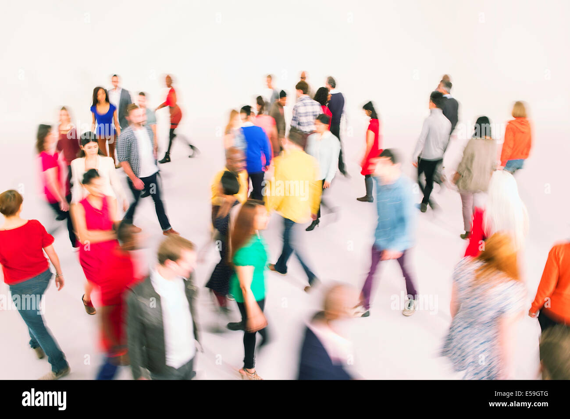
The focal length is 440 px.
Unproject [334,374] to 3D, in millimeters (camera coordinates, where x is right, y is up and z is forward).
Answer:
(228, -764, 2027)

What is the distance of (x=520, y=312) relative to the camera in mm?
2250

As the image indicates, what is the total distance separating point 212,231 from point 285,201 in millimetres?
750

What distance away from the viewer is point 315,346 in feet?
6.61

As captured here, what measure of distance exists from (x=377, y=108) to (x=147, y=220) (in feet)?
27.8

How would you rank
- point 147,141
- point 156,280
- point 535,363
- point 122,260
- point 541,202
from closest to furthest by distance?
point 156,280 → point 122,260 → point 535,363 → point 147,141 → point 541,202

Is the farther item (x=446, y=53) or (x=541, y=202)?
(x=446, y=53)

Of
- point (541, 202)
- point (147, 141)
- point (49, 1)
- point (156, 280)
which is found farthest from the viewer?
point (49, 1)

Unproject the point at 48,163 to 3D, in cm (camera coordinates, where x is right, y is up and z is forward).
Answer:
(-216, 42, 403)

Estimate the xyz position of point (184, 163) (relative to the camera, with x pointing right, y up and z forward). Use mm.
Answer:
(-1786, 817, 7832)

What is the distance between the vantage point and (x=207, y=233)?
517 centimetres

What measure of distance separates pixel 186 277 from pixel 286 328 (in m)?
1.48

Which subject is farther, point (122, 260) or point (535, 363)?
point (535, 363)

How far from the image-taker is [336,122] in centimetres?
652

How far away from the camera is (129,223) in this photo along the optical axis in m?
2.59

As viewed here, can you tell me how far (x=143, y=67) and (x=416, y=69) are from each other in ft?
24.7

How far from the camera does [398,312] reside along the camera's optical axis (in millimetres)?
3686

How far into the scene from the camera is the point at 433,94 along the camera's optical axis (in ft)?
15.8

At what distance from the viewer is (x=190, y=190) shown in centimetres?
654

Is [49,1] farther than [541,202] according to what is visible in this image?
Yes

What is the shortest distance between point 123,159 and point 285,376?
2.72 meters

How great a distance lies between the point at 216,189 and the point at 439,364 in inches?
81.4
